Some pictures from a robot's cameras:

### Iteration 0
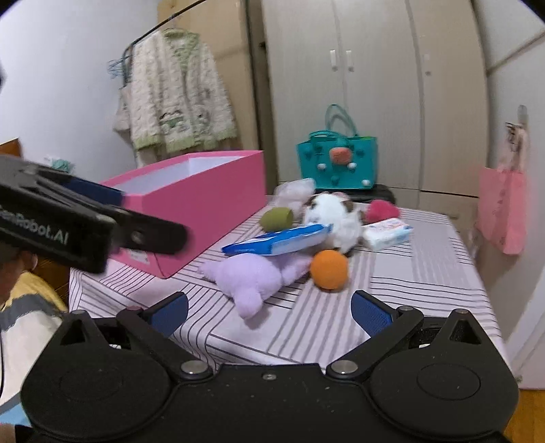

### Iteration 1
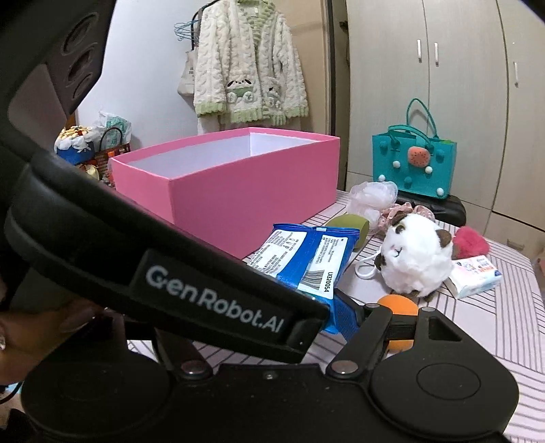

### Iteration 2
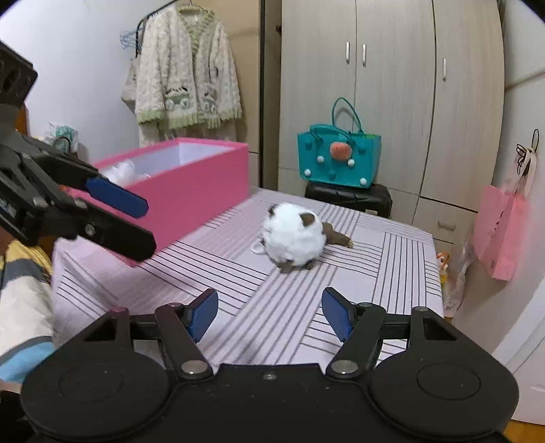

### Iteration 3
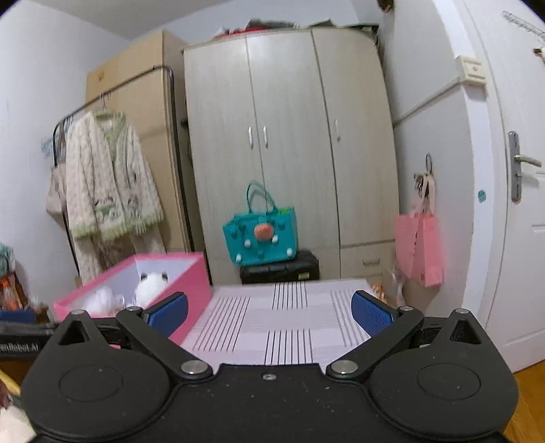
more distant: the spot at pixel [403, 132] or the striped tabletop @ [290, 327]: The spot at pixel [403, 132].
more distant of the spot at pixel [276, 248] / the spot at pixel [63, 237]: The spot at pixel [63, 237].
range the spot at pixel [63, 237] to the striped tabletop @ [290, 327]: 65.3 in.
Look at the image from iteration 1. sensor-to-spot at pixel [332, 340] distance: 7.1 in.
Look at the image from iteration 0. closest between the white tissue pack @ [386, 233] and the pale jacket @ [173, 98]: The white tissue pack.
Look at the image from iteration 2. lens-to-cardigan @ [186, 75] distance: 36.9 in.
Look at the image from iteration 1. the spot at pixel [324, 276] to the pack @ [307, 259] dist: 1.0 in.
